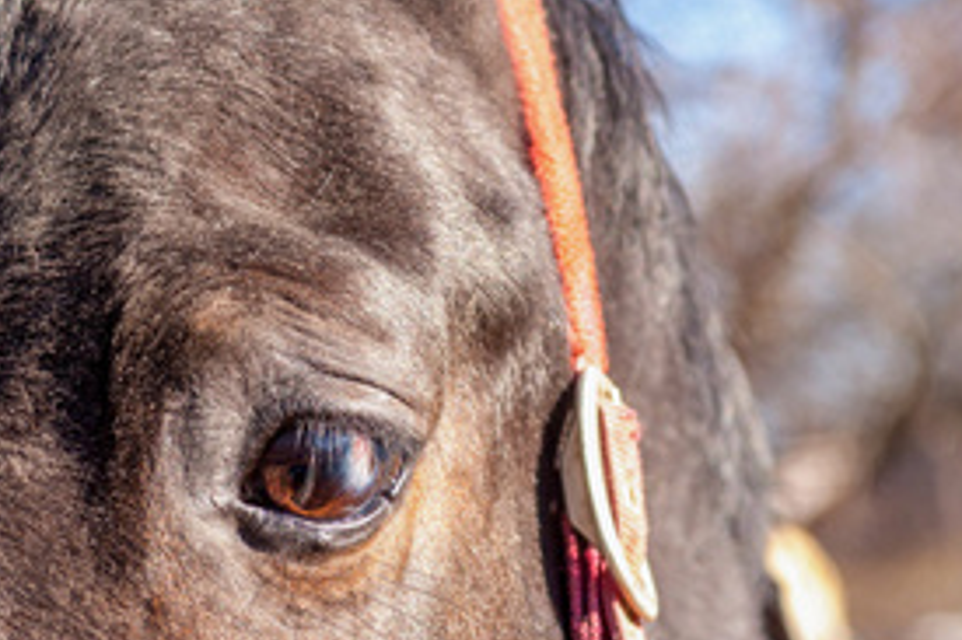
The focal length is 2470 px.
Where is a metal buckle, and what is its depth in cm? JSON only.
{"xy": [599, 491], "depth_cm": 59.2}
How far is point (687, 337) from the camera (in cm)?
71.5
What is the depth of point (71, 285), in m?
0.536
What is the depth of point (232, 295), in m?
0.534
